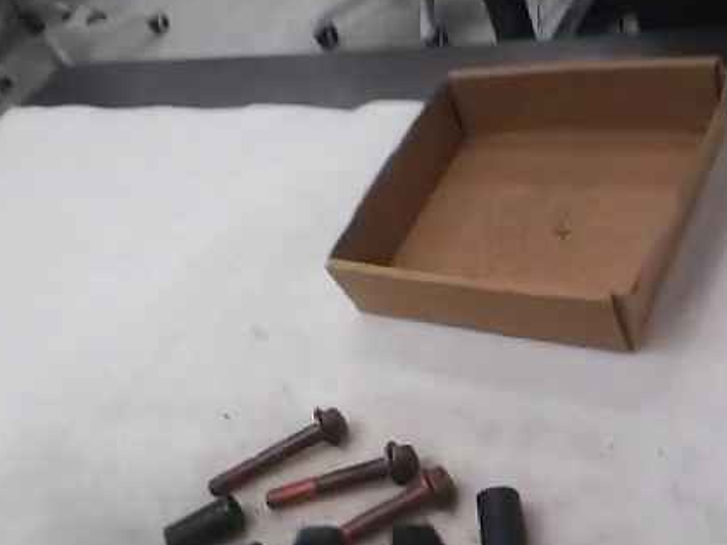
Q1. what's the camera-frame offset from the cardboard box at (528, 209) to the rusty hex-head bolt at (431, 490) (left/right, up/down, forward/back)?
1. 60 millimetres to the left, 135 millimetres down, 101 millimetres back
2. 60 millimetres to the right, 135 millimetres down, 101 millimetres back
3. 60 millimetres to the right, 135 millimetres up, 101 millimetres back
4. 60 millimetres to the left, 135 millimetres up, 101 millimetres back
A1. 1

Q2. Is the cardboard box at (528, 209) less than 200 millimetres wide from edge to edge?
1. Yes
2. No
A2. 1

